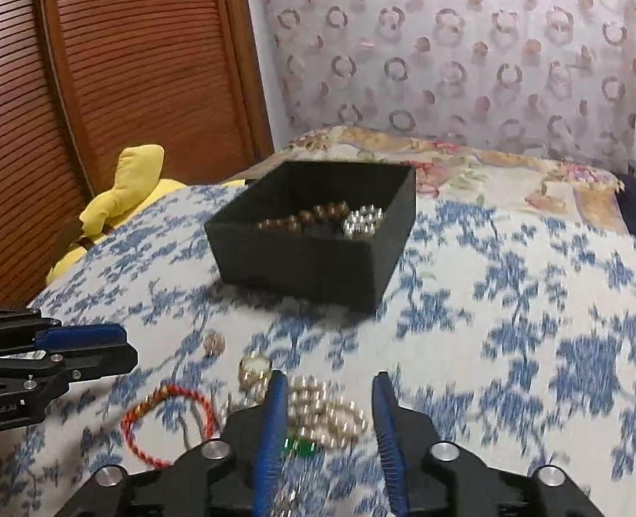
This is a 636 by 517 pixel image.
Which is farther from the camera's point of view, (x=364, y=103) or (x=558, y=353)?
(x=364, y=103)

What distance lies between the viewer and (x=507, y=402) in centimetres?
15.8

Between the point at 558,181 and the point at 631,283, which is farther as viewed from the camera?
the point at 558,181

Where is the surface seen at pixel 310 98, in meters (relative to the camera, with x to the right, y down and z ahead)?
(-0.055, -1.052, 2.181)

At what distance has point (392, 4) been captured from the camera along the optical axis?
1.619 metres

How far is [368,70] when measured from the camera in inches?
75.61

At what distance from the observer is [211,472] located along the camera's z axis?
0.064m

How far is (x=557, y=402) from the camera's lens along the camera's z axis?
15.0cm

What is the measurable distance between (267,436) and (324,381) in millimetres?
116

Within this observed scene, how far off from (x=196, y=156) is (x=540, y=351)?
1203 millimetres

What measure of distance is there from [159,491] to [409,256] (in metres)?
0.250

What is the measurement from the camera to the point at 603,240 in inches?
10.15

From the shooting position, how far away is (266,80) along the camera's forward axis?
7.003 feet

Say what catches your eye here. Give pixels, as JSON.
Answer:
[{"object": "pearl strand", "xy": [331, 414]}]

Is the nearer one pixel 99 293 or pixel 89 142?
pixel 99 293

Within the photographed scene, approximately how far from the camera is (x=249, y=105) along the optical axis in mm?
1370

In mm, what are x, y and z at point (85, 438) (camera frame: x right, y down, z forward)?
(-152, 111, 173)

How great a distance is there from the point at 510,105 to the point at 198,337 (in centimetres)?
205.4
